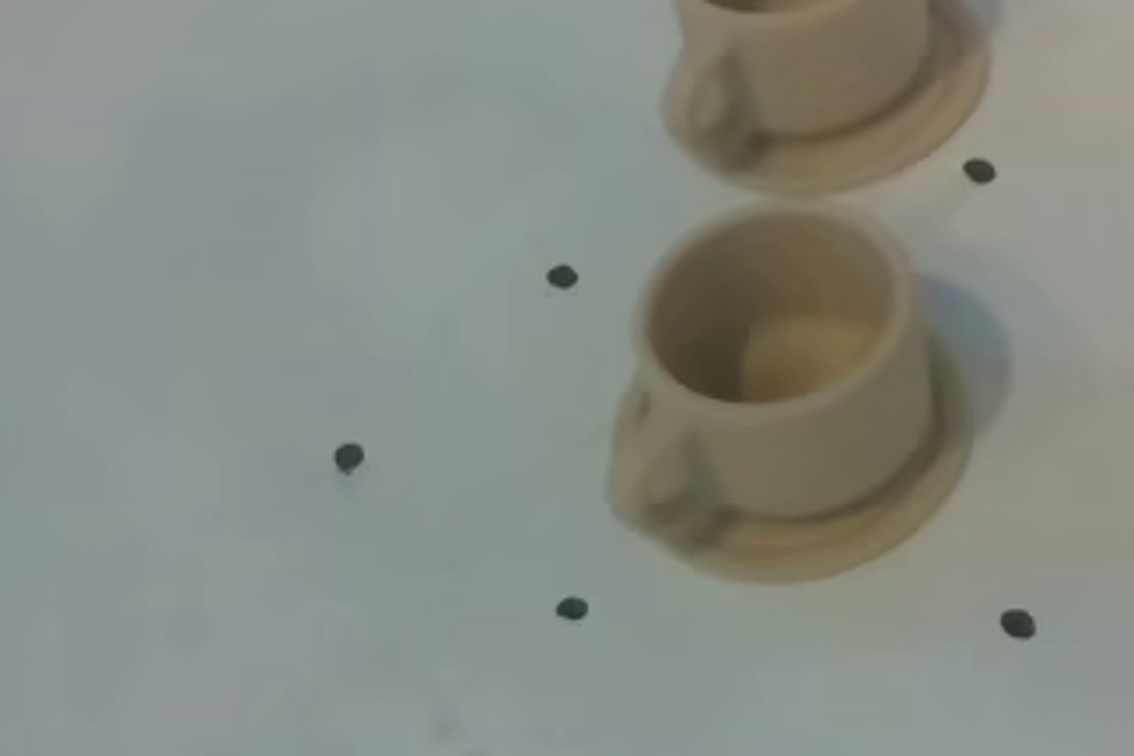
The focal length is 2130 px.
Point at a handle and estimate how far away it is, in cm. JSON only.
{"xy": [666, 498], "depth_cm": 42.9}
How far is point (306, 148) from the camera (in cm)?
52.3
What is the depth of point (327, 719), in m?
0.427
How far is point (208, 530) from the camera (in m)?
0.462
